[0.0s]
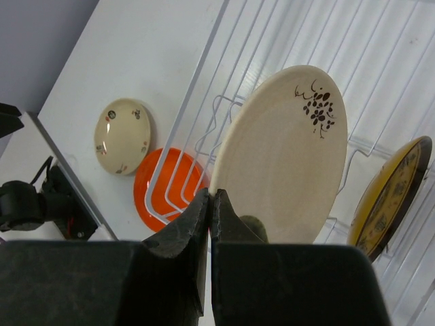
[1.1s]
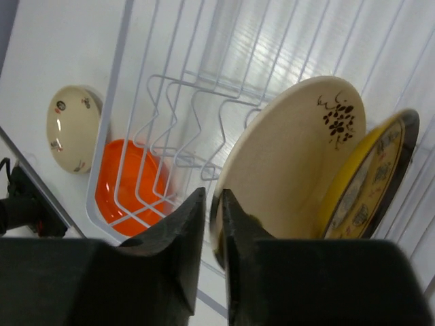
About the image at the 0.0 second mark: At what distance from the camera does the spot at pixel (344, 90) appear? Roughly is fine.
Approx. 0.34 m.

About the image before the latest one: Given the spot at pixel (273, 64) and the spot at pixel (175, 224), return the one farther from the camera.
The spot at pixel (273, 64).

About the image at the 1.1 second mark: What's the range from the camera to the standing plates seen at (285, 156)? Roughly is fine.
Approx. 0.17 m.

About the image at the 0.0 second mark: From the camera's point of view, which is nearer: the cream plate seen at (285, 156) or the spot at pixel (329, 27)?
The cream plate seen at (285, 156).

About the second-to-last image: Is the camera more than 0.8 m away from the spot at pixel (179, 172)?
No.

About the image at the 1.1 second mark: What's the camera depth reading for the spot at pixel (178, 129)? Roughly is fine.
Approx. 0.36 m.

